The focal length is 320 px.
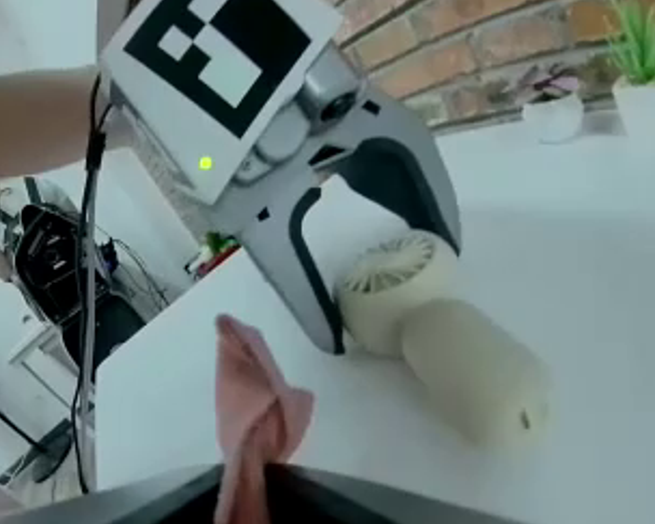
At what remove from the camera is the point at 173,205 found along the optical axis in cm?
194.0

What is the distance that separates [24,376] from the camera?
5.178ft

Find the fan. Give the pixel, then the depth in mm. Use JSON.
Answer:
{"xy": [464, 346], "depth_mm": 127}

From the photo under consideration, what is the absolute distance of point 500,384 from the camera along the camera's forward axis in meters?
0.109

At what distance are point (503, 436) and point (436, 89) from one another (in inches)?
18.86

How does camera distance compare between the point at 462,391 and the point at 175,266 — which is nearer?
the point at 462,391

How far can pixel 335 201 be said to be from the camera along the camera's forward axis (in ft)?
1.556

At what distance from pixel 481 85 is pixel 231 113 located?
16.78 inches

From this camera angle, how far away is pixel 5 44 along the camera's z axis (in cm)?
131.9

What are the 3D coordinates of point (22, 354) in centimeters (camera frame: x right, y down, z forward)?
(-202.1, 58.8, 151.6)

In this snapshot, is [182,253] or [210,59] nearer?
[210,59]

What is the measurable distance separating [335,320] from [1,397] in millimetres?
2833

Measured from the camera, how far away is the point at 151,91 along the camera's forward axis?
0.090m

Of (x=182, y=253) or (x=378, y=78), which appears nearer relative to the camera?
(x=378, y=78)

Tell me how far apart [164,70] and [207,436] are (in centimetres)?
19.4

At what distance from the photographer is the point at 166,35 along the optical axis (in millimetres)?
87

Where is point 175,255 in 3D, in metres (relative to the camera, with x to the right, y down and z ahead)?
(-1.064, -0.064, 2.131)

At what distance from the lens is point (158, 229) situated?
2029mm
